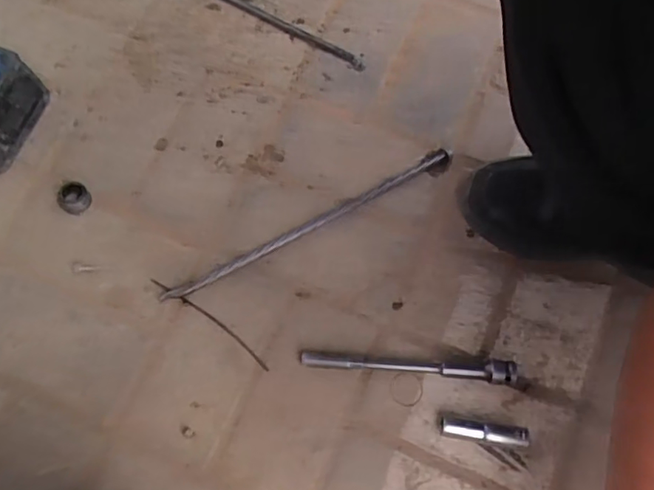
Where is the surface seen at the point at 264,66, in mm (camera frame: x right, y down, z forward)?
(-70, -202, 642)

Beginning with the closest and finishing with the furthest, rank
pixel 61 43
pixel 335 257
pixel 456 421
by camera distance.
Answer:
1. pixel 456 421
2. pixel 335 257
3. pixel 61 43

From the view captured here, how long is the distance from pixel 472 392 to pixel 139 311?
333 mm

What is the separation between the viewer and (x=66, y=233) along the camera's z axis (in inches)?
22.72

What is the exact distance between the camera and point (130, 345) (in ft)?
1.799

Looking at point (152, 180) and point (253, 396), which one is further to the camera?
point (152, 180)

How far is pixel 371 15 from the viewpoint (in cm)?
66.2

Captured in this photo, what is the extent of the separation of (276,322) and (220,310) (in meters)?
0.056

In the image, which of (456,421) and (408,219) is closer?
(456,421)

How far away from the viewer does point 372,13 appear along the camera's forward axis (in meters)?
0.662

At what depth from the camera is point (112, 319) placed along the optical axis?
555 millimetres

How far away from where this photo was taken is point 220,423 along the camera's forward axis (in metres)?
0.531

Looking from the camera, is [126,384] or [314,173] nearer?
[126,384]

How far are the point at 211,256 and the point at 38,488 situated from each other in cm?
26.0

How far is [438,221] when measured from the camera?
0.597 m

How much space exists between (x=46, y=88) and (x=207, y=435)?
40.6 centimetres

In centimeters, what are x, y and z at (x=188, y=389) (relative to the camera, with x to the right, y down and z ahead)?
(-13.2, 13.7, 53.9)

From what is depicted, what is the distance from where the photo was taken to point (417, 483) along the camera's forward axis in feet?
1.706

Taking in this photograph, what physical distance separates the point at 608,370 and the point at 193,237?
434 mm

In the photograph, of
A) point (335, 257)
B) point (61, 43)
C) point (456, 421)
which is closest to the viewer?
point (456, 421)

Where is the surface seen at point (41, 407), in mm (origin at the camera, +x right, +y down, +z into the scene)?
(-267, 152, 530)

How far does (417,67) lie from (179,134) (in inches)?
10.95

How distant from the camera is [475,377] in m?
0.537
